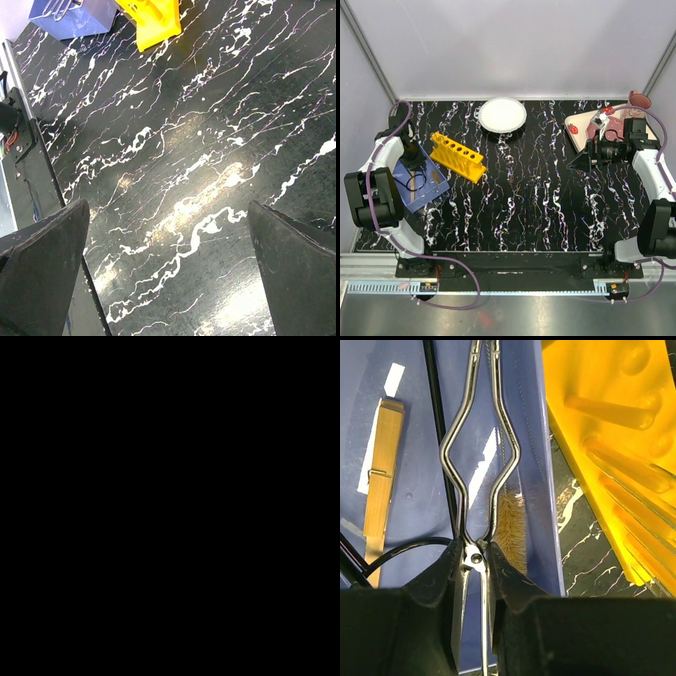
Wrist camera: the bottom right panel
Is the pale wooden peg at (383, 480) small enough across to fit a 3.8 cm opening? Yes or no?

yes

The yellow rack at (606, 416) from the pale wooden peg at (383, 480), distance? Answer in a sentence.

The actual distance between the yellow rack at (606, 416) and the pale wooden peg at (383, 480) is close to 13.2 cm.

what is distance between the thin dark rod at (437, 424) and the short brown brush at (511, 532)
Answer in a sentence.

From the thin dark rod at (437, 424) to the short brown brush at (511, 532) it is 9.1 cm.

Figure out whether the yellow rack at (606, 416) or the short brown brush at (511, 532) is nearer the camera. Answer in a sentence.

Between the short brown brush at (511, 532) and the yellow rack at (606, 416), the one more in the foreground is the yellow rack.

